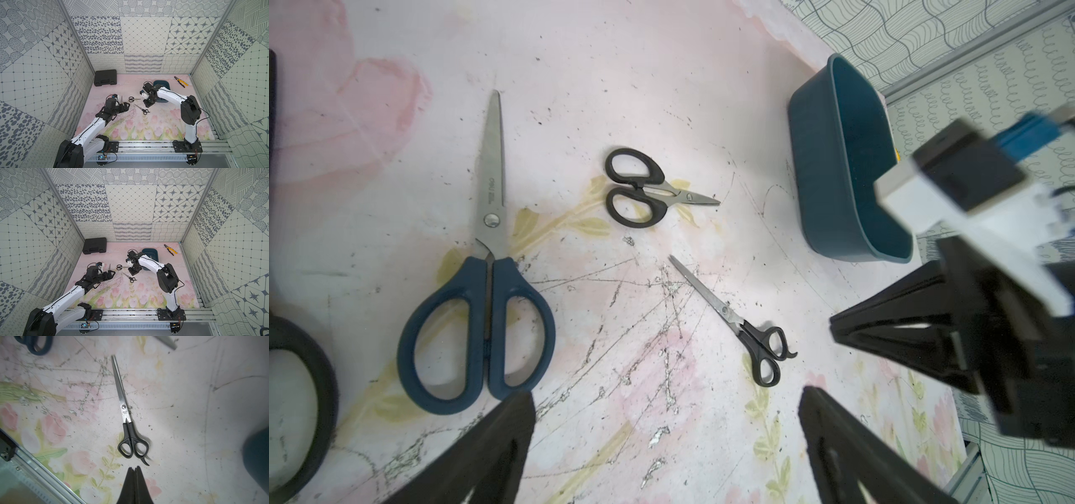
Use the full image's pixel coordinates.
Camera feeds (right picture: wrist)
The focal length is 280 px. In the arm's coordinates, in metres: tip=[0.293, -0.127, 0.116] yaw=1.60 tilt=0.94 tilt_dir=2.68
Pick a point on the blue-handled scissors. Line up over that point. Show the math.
Blue-handled scissors: pixel (488, 262)
Spot straight below the gripper: (579, 378)
Error right in the image ≈ -0.058 m
Error up in the image ≈ 0.058 m
Image right, in the arm's axes = (cos(yaw), sin(yaw)) = (cos(1.60), sin(1.60)) = (-0.029, 1.000)
Image up, in the arm's axes = (-sin(yaw), cos(yaw)) = (-1.000, -0.029)
Move = error right * image right + error up * image up = -0.058 * (-0.029, 1.000) + 0.058 * (-1.000, -0.029) = (-0.056, -0.060) m
Goal = tip + move = (0.293, -0.127) + (-0.056, -0.060) = (0.237, -0.187) m
Distance to move = sqrt((-0.056)^2 + (-0.060)^2) = 0.082 m
Already lined up (within 0.02 m)? 0.082 >= 0.02, so no
